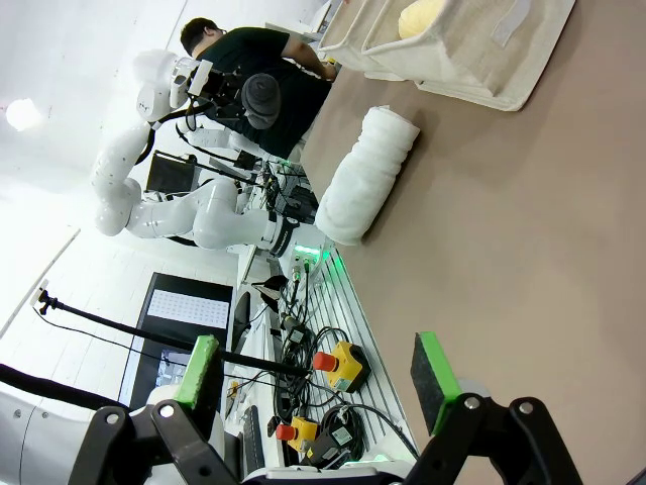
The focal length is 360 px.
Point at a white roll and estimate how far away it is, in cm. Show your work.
Position in the image: (353, 199)
Edge pixels: (331, 239), (398, 115)
Span in pixels = sqrt((398 - 331)^2 + (239 - 115)^2) = 141 px
Physical span ≈ 20.8 cm
Distance = focal length * physical span / span in pixels = 360 * 20.8 / 141 = 53.1 cm
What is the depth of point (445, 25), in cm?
27.1
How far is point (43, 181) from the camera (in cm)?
386.4
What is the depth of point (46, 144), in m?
3.84
